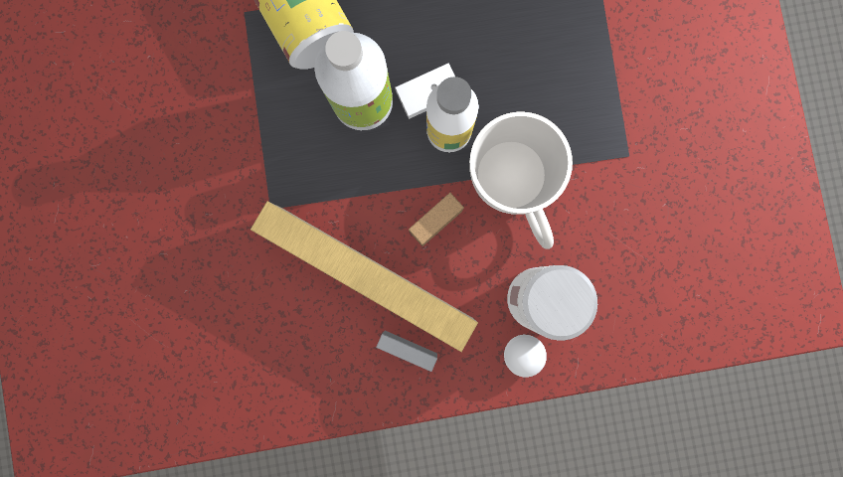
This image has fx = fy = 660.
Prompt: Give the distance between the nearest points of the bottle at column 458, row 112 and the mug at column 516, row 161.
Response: Approx. 9 millimeters

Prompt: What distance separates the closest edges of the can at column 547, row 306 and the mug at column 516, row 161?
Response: Approx. 17 millimeters

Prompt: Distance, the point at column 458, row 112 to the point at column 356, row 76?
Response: Approx. 95 millimeters

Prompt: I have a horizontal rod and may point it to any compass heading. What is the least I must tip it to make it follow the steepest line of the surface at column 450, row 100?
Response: Approx. 0 degrees

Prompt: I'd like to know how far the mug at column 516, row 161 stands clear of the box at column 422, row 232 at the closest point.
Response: Approx. 19 millimeters

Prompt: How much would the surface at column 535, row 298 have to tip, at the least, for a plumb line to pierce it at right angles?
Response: Approx. 0 degrees

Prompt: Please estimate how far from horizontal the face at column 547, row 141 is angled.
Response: Approx. 83 degrees

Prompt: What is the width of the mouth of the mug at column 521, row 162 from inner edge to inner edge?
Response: Approx. 89 millimeters

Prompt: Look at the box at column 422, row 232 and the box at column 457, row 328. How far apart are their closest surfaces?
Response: Approx. 39 millimeters

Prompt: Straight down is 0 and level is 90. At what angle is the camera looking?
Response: Approx. 4 degrees

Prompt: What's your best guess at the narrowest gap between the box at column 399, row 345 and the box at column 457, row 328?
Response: Approx. 19 millimeters

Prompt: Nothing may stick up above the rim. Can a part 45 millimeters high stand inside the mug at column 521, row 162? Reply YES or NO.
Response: YES

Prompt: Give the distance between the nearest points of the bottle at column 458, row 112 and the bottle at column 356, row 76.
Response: Approx. 42 millimeters

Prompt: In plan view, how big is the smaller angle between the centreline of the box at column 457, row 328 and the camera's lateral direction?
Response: Approx. 30 degrees

